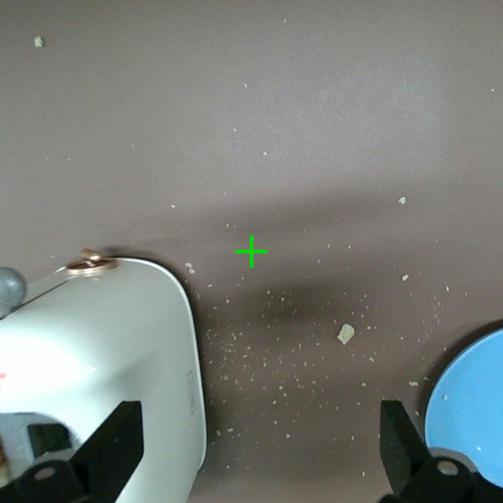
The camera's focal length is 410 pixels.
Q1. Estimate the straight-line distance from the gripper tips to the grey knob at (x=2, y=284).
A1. Around 17.1cm to the grey knob at (x=2, y=284).

